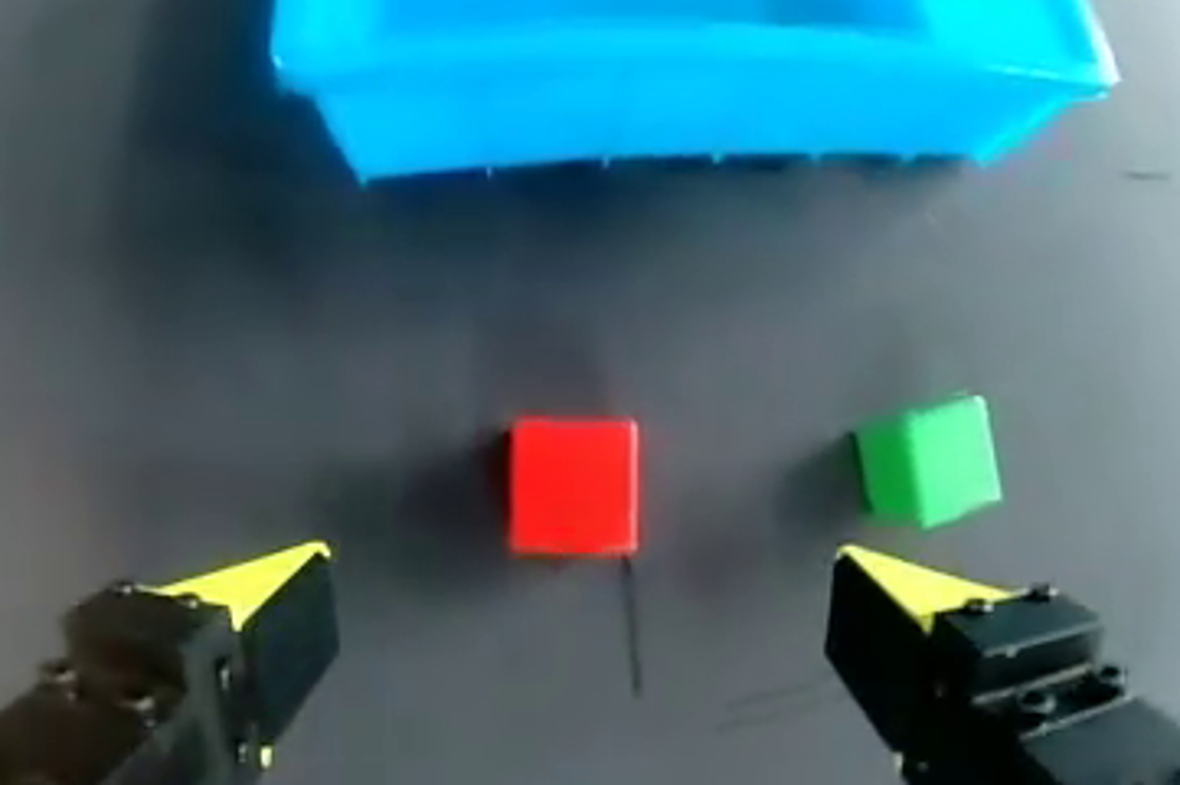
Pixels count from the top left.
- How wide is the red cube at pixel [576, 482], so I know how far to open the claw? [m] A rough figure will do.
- 0.03 meters.
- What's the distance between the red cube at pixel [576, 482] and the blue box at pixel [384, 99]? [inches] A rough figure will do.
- 4 inches.
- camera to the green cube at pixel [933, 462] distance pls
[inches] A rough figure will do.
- 6 inches.
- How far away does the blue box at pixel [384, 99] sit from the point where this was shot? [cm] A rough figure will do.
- 15 centimeters.
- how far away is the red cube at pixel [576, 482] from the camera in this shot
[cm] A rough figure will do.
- 16 centimeters.
